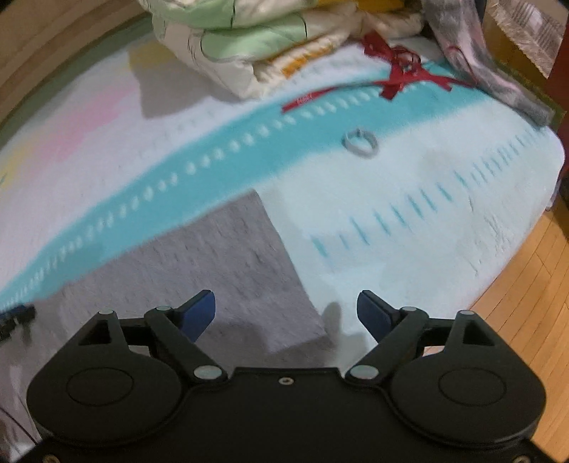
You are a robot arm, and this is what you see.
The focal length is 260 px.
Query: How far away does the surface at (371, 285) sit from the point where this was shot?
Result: The camera is 190 mm from the surface at (371, 285).
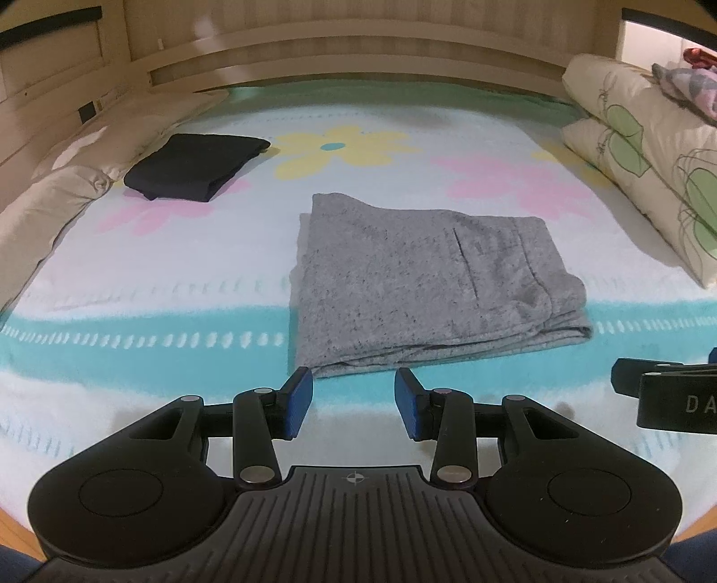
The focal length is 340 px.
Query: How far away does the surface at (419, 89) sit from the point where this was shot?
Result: The camera is 819 mm from the surface at (419, 89).
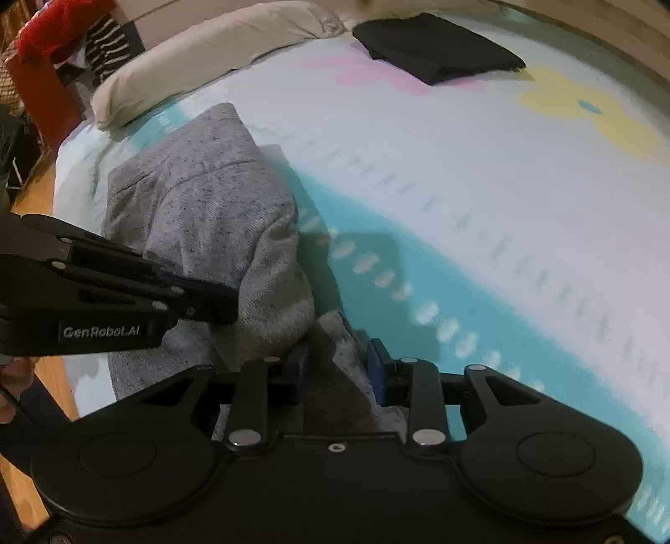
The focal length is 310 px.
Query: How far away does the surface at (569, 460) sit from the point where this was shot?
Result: The camera is 42 mm from the surface at (569, 460).
